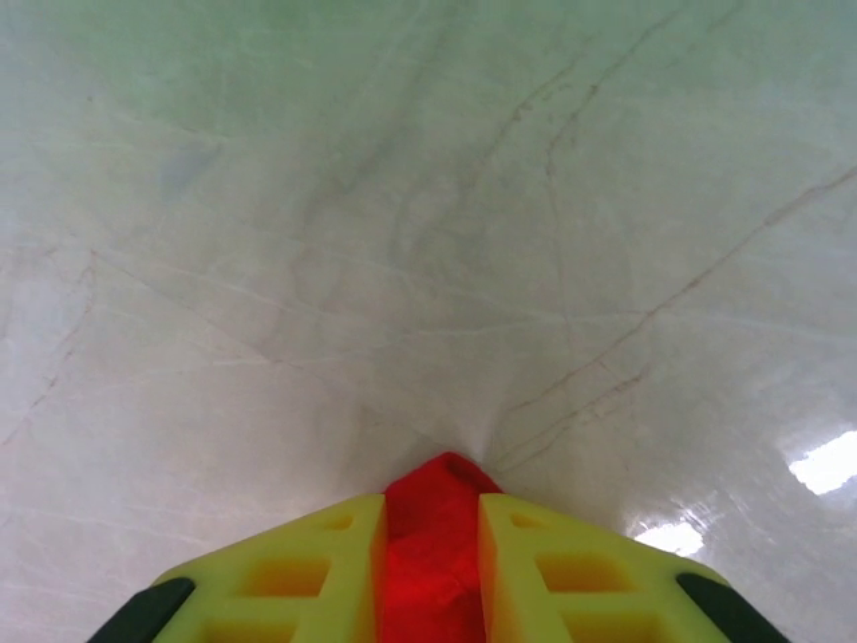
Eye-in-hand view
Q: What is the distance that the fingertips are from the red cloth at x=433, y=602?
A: 1.9 cm, roughly.
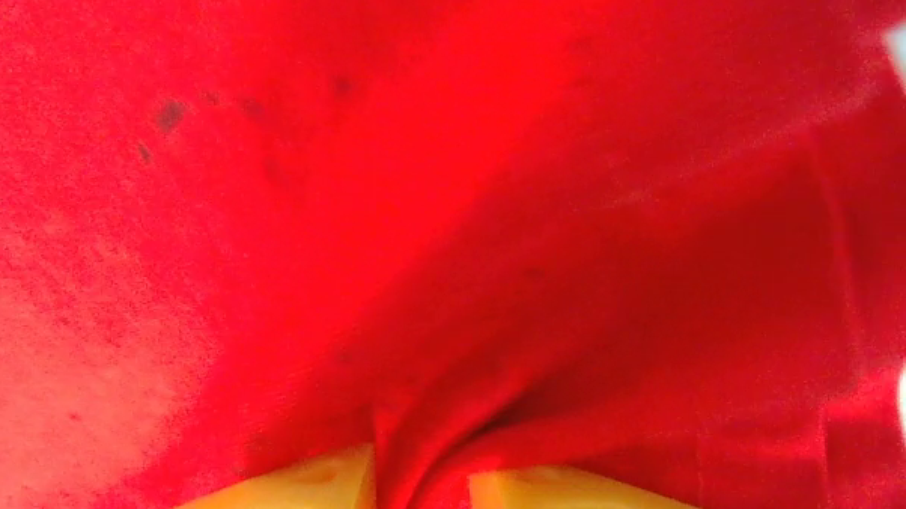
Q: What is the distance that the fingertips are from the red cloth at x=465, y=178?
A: 4.9 cm, roughly.
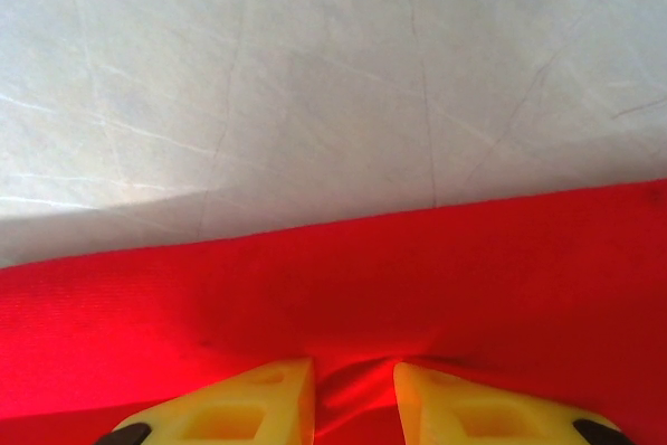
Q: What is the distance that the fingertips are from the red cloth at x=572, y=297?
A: 4.6 cm, roughly.
